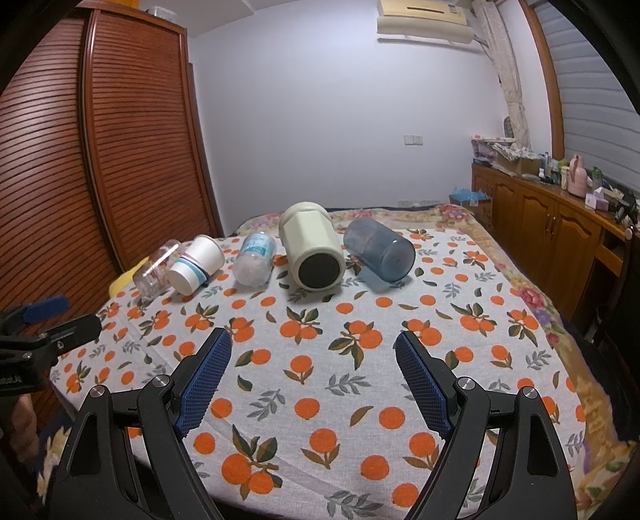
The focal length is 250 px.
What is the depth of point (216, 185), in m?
2.295
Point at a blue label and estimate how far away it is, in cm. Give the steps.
Position in the image: (259, 245)
Edges: (243, 242), (274, 248)
Span in pixels = √((274 - 243)² + (248 - 242)²) = 32 px
Real span ≈ 4.9 cm
Distance from the camera = focal length · real span / span in pixels = 250 · 4.9 / 32 = 38.3 cm
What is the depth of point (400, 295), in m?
0.296
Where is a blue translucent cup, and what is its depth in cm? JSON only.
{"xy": [380, 249], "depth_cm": 30.7}
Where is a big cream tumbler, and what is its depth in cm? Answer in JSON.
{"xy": [314, 249], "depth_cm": 29.1}
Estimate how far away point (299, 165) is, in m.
2.111
